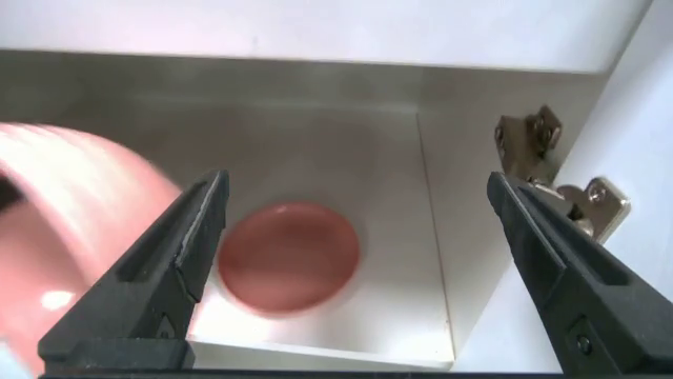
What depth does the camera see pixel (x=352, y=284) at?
412 millimeters

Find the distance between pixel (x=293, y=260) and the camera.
414 millimeters

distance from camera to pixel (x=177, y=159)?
598 millimeters

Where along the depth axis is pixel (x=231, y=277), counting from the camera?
398 millimeters

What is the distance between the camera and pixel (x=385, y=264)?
437 millimeters

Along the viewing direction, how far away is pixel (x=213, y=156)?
617 millimeters

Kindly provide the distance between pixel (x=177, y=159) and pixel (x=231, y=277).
296 millimeters

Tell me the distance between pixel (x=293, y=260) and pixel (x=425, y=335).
168 millimeters

